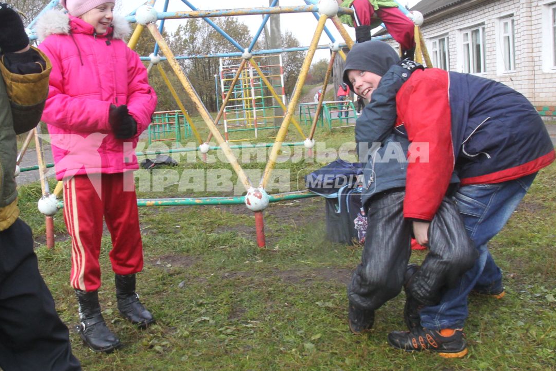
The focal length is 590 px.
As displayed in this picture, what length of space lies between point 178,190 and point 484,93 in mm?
4986

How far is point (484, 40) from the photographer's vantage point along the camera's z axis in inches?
664

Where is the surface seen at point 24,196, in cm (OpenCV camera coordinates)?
(-292, 13, 653)

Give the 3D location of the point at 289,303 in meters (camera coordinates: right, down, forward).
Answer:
(0.05, 0.62, 3.13)

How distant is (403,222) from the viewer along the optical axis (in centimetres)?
254

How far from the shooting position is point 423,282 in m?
2.49

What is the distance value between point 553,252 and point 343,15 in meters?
2.38

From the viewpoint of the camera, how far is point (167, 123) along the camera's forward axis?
54.4ft

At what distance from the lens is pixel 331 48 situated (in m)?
7.48

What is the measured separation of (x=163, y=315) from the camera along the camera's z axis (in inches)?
121

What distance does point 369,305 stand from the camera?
2.62 metres

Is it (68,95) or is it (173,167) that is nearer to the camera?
(68,95)

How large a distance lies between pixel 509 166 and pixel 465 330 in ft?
2.55

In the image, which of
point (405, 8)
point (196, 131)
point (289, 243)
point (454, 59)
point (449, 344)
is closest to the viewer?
point (449, 344)

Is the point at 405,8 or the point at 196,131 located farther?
the point at 196,131

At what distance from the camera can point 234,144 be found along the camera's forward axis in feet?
34.7

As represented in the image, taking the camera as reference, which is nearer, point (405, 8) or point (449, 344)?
point (449, 344)

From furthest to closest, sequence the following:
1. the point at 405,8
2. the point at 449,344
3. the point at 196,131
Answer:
the point at 196,131 → the point at 405,8 → the point at 449,344

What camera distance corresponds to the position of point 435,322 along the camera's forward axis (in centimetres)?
254

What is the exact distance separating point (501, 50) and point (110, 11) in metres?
15.1

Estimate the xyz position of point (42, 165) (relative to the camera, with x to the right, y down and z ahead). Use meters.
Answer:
(-2.03, -0.17, 4.90)

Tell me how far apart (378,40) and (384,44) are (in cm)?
15

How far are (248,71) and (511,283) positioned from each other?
15154 mm
